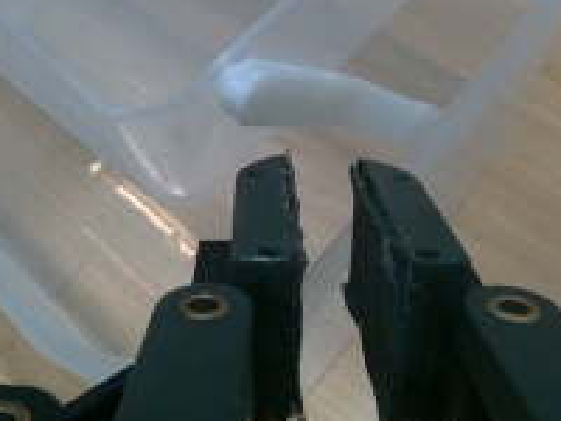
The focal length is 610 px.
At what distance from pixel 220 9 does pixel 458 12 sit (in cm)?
11.2

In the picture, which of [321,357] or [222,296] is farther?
[321,357]

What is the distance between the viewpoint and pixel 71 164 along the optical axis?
25.0 centimetres

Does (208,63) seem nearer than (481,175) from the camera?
No

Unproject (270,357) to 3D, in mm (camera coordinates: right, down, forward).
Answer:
(-1, 19, 79)

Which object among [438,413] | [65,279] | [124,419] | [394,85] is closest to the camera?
[124,419]

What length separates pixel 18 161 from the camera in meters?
0.253

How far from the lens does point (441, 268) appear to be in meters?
0.075

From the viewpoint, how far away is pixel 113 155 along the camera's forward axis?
244 mm

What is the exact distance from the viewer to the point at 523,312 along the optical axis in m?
0.072

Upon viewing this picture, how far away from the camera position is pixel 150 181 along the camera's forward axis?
0.238 m

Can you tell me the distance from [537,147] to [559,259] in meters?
0.048

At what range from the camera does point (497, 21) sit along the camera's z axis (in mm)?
274

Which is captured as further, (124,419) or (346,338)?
(346,338)

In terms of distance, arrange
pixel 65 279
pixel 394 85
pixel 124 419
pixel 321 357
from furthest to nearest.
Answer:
pixel 394 85
pixel 65 279
pixel 321 357
pixel 124 419

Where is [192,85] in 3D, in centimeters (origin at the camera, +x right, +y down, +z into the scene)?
(-3.7, -5.3, 25.5)

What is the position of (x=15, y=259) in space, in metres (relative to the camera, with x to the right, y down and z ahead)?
(-0.100, 0.018, 0.230)

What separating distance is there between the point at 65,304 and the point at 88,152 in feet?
0.218

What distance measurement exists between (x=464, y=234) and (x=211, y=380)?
0.588 ft

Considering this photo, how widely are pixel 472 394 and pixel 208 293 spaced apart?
0.107 ft

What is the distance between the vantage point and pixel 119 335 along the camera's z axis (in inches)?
8.39

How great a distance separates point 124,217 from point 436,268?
0.180 m

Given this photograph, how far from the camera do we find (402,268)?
0.260 ft
